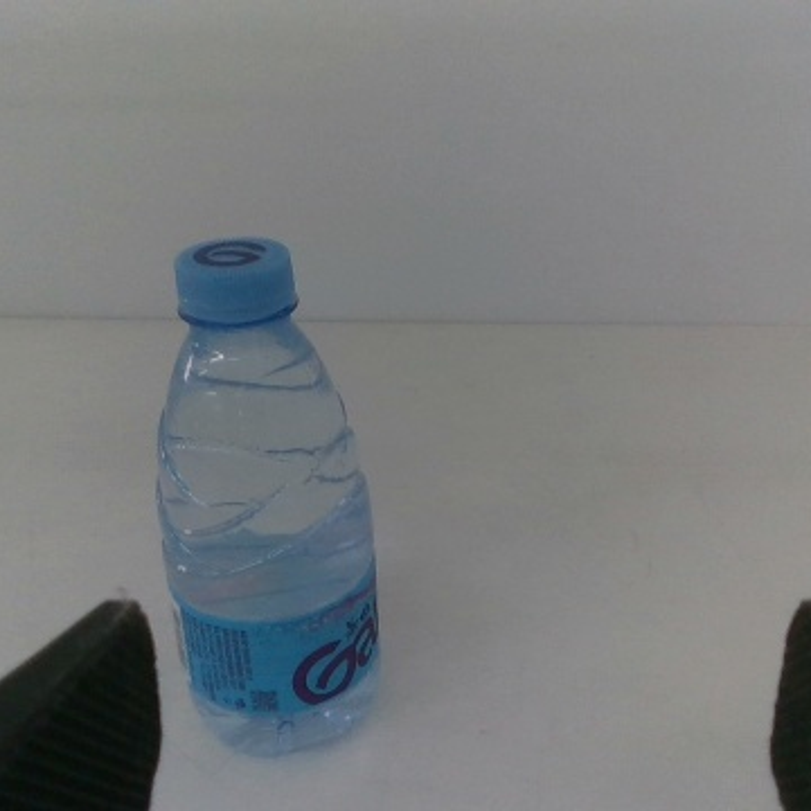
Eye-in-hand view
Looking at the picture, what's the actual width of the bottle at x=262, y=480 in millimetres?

About 64 millimeters.

